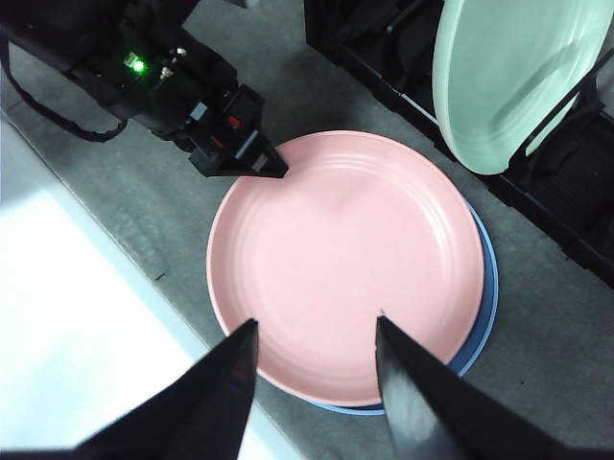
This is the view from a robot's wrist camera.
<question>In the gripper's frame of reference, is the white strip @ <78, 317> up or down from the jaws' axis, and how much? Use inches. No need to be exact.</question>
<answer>down 5 inches</answer>
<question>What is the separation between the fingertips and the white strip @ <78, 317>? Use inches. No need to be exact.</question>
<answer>11 inches</answer>
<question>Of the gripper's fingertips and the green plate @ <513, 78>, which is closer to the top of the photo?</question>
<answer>the green plate @ <513, 78></answer>
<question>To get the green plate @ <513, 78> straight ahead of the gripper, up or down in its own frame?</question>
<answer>up</answer>
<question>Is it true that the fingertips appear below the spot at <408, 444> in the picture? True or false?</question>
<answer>false</answer>
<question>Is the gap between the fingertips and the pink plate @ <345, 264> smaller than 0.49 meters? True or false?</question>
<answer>true</answer>
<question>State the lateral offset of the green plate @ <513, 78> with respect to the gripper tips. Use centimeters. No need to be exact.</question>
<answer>right 16 centimeters</answer>
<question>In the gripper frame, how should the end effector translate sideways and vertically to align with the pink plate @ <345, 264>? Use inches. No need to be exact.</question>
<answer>right 1 inch / down 3 inches</answer>
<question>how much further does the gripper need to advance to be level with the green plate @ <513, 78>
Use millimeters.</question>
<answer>257 millimeters</answer>
